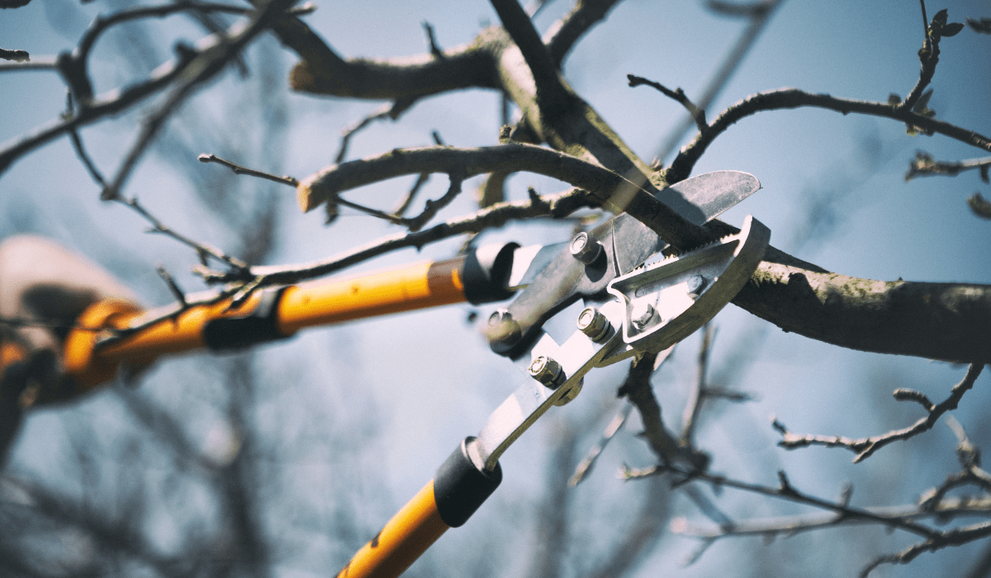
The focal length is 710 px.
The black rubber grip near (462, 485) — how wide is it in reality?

0.032 m.

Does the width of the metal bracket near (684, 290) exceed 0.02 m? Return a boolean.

True

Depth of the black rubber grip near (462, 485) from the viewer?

0.397 m.

